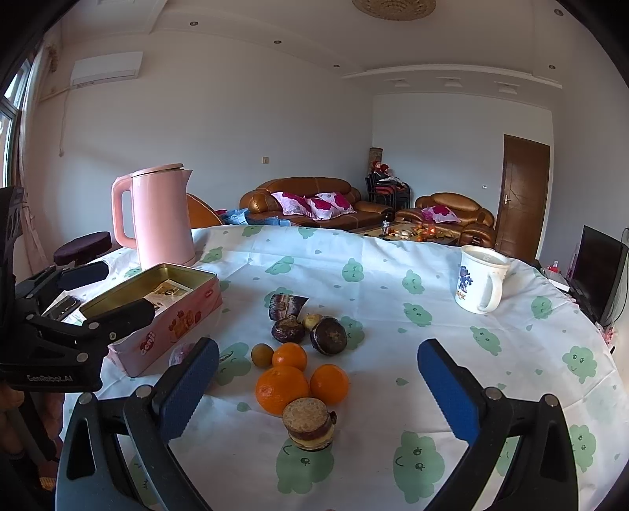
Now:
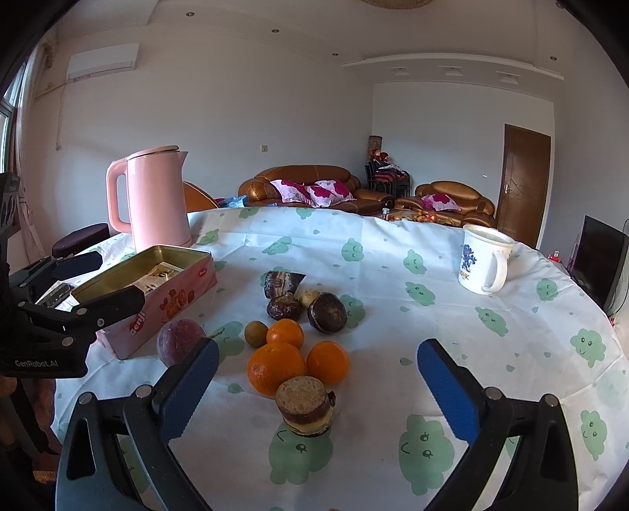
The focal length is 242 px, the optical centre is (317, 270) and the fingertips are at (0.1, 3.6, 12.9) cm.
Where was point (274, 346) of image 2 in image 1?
[280, 369]
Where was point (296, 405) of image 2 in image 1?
[301, 424]
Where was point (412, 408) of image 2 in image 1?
[406, 426]
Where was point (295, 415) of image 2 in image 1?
[300, 432]
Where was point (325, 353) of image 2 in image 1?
[326, 375]
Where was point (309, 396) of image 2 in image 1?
[312, 415]
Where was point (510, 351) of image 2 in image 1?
[503, 369]
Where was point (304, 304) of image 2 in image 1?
[306, 327]
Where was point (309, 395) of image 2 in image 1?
[312, 415]
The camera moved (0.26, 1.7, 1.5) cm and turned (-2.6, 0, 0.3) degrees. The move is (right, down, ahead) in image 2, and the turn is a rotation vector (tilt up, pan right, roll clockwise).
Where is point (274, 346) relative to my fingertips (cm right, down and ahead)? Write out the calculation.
In image 1: (280, 369)
Lens distortion: too large to triangulate
Depth ≈ 18.7 cm
Right of the camera ≈ -3.5 cm
Down from the camera ≈ 6.1 cm
Offset = (right, down, depth) - fingertips = (-3.5, 6.1, 18.7) - (0.1, 3.6, 12.9) = (-3.6, 2.5, 5.8) cm
Between the fingers? no
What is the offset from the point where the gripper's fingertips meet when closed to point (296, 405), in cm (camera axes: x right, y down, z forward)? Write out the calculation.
In image 1: (301, 424)
Lens distortion: too large to triangulate
Depth ≈ 13.8 cm
Right of the camera ≈ -1.3 cm
Down from the camera ≈ 8.7 cm
Offset = (right, down, depth) - fingertips = (-1.3, 8.7, 13.8) - (0.1, 3.6, 12.9) = (-1.4, 5.1, 0.9) cm
Between the fingers? no
